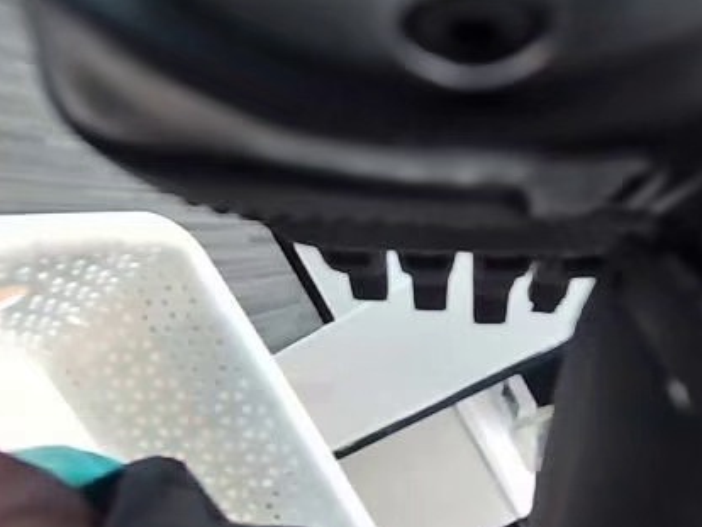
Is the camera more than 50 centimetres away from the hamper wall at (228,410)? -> No.
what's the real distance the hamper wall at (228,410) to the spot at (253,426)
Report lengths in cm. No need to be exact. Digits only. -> 2
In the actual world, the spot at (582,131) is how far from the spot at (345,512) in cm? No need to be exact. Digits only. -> 33
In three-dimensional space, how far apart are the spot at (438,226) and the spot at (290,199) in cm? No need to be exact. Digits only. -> 2
